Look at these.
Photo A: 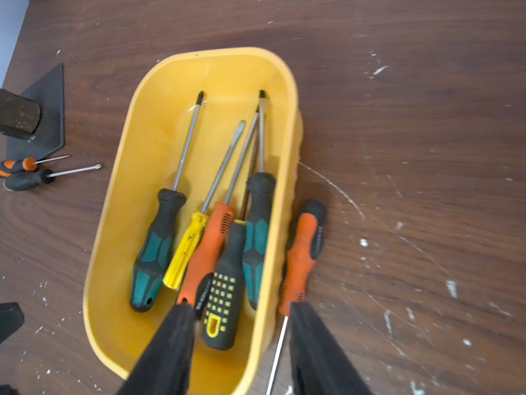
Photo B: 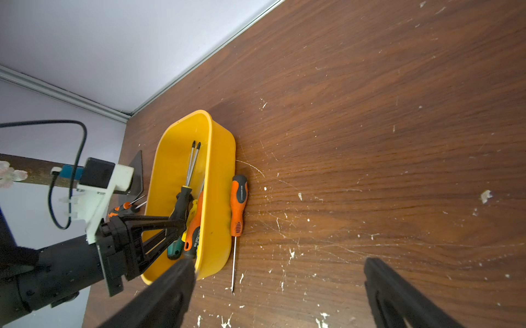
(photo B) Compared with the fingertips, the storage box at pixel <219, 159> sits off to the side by 81 millimetres to the left.
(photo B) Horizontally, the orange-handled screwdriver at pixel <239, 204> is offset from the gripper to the left.
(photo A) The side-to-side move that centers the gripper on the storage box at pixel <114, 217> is 108 millimetres to the left.
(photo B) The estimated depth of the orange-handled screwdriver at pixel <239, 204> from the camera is 273 millimetres.
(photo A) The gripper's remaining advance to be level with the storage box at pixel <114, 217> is 157 millimetres.
